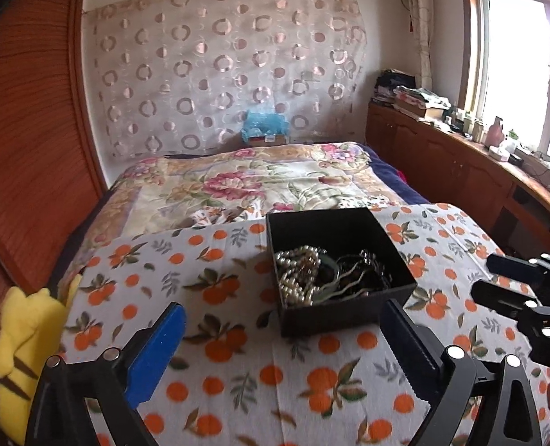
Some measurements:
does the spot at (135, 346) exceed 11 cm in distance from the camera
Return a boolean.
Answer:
false
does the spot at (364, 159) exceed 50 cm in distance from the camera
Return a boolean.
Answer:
true
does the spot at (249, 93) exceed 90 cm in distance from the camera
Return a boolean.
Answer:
true
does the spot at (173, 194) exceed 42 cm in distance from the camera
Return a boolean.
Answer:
true
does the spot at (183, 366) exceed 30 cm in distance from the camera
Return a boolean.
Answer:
false
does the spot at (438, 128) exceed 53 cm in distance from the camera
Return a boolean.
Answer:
true
